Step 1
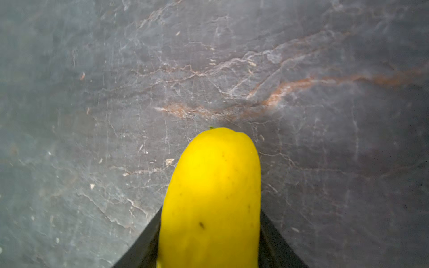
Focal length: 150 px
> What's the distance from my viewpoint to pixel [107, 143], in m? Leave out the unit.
0.146
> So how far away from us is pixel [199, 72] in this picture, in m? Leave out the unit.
0.124
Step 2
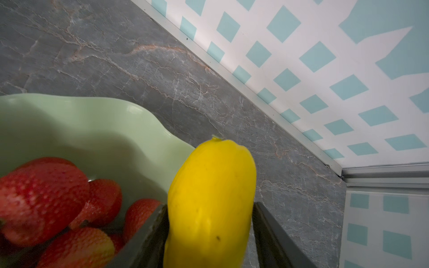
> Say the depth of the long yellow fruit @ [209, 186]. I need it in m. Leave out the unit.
0.074
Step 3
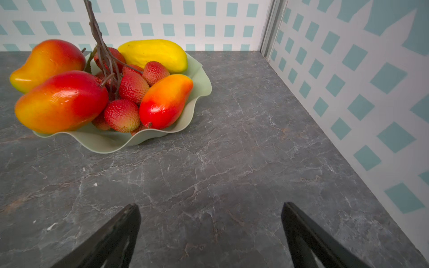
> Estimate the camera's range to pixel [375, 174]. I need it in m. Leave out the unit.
0.234
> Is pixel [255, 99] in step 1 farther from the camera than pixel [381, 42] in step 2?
No
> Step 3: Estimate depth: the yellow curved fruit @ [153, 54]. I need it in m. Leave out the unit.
0.241
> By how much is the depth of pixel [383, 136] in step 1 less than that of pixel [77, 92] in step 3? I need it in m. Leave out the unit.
0.058
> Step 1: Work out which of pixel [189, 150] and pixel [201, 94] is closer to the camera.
pixel [189, 150]
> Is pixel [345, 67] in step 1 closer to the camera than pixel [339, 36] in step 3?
Yes
